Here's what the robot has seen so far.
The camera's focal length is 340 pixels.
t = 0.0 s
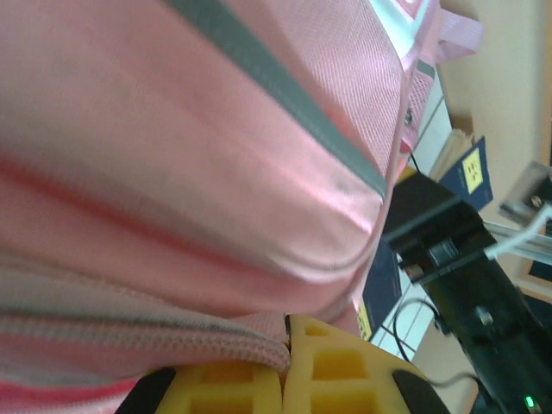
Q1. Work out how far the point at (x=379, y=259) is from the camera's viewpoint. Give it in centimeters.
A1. It's 44.3 centimetres away.

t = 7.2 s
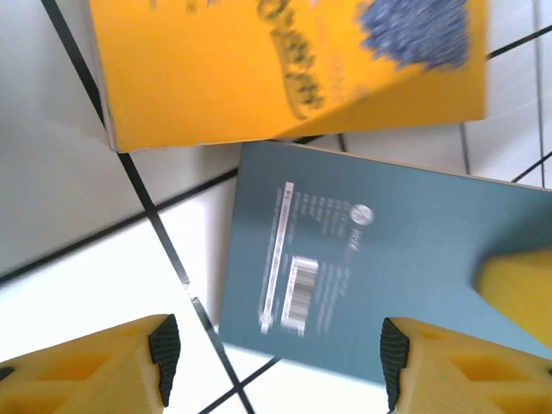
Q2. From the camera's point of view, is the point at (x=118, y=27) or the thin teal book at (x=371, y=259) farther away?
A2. My answer is the thin teal book at (x=371, y=259).

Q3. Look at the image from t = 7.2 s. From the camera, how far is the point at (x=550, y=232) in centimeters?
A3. 11.7 centimetres from the camera.

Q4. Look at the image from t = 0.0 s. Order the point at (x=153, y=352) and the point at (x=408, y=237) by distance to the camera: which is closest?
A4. The point at (x=153, y=352), I think.

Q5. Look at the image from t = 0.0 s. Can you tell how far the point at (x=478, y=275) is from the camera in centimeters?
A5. It's roughly 24.2 centimetres from the lens.

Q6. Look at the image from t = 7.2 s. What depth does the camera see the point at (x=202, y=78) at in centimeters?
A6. It's 12.2 centimetres away.

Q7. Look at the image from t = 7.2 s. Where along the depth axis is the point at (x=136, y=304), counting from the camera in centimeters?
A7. Estimated at 14.0 centimetres.

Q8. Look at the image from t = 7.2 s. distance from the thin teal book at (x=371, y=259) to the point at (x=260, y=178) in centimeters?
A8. The distance is about 5.2 centimetres.

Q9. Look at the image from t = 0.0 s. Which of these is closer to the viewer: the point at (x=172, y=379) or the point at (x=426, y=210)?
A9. The point at (x=172, y=379) is the nearer one.

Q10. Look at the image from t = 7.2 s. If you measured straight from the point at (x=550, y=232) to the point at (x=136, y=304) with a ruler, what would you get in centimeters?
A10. Roughly 15.7 centimetres in a straight line.

